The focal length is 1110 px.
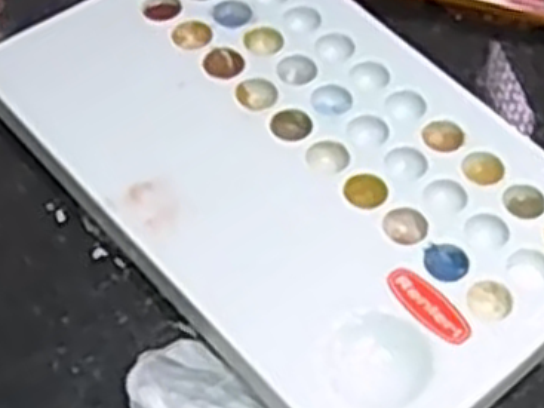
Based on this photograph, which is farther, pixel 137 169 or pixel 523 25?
pixel 523 25

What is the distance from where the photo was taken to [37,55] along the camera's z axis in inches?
11.56

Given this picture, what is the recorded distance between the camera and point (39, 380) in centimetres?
24.9

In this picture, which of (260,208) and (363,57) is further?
(363,57)

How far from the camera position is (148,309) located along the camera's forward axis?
0.259 metres

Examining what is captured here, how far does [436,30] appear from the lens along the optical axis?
1.028 ft

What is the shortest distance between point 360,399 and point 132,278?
2.53 inches

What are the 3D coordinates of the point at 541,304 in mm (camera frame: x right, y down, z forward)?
(60, 23, 246)

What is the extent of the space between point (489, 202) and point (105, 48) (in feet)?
0.355

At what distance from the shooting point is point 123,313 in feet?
0.849

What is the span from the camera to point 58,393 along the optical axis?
247 millimetres

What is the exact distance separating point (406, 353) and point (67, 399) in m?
0.074

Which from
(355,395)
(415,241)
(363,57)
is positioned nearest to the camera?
(355,395)

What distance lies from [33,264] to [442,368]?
0.324ft

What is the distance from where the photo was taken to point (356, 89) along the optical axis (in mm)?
286

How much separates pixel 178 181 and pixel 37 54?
5.7cm

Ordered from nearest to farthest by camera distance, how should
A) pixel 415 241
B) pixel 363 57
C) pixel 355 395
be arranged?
pixel 355 395
pixel 415 241
pixel 363 57

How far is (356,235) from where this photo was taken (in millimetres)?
259

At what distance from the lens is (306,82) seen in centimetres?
28.8

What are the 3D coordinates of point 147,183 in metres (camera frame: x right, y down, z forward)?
(-0.029, -0.005, 0.267)

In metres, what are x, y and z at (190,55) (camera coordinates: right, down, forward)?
(-0.021, -0.039, 0.294)

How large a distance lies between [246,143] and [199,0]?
0.171 ft

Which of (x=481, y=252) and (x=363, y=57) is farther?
(x=363, y=57)
